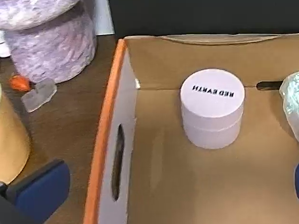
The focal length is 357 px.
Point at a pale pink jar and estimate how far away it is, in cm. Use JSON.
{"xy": [211, 115], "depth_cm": 28.4}
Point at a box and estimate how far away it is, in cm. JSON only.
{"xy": [110, 117], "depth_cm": 26.7}
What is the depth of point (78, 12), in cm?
37.4
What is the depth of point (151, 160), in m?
0.314
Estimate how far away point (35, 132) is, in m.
0.346
